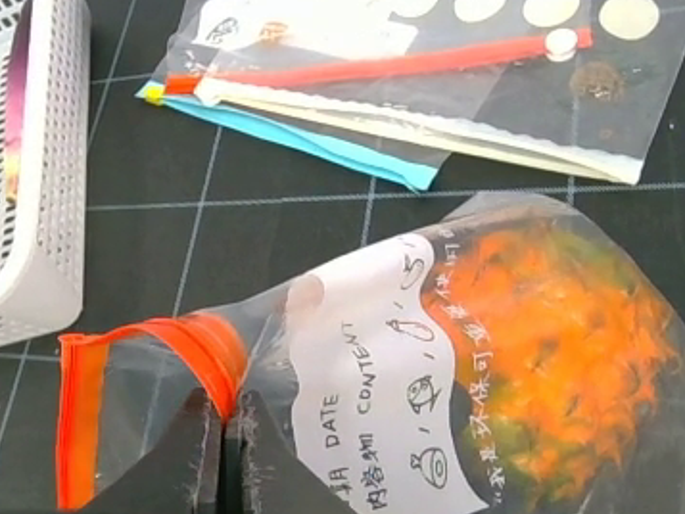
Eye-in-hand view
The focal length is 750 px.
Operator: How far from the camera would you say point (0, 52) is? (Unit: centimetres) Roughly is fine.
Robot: ~59 cm
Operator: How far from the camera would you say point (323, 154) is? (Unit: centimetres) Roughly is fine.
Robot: ~45 cm
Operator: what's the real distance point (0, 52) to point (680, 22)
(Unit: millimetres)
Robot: ~480 mm
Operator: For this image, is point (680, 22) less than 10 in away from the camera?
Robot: Nope
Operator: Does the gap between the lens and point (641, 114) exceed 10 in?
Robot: Yep
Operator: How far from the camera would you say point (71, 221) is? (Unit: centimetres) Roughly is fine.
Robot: ~46 cm
